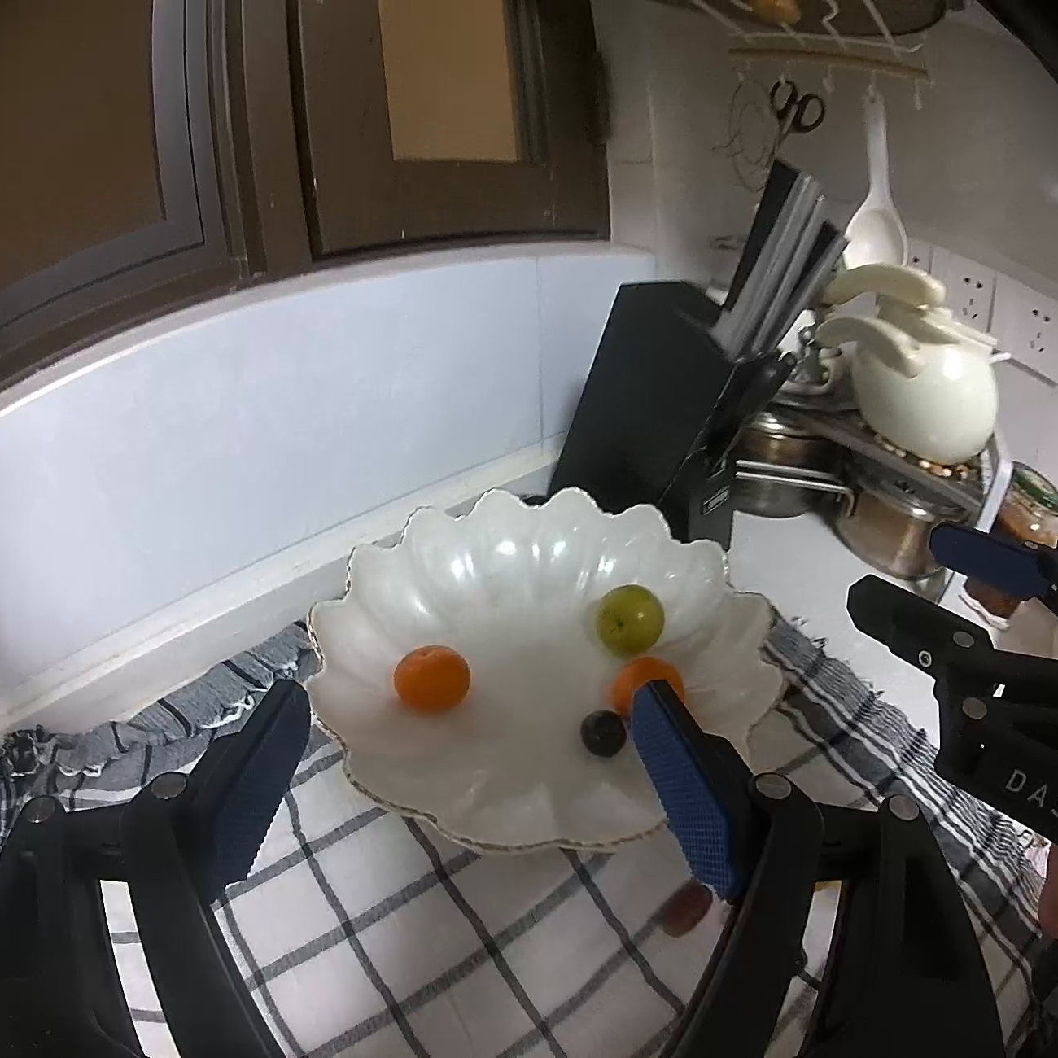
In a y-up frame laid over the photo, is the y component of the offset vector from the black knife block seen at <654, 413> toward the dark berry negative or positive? negative
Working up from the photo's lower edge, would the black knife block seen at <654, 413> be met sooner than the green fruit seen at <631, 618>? no
